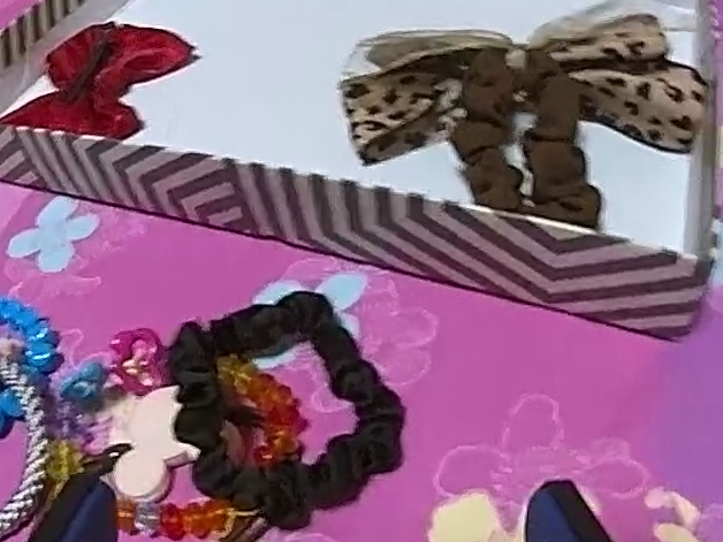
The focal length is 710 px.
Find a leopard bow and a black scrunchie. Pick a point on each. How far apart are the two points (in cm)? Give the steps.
Leopard bow: pixel (413, 90), depth ≈ 26.8 cm
Black scrunchie: pixel (286, 490), depth ≈ 17.2 cm
Offset across the image ≈ 13.9 cm
Depth offset = 26.8 - 17.2 = 9.6 cm
Total distance = sqrt(offset across the image^2 + depth offset^2) = sqrt(13.9^2 + 9.6^2) = 16.9 cm
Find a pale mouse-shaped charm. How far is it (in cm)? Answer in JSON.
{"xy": [145, 418], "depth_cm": 19.6}
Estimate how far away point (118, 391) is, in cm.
21.1
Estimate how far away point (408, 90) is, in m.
0.269
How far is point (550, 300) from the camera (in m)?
0.200
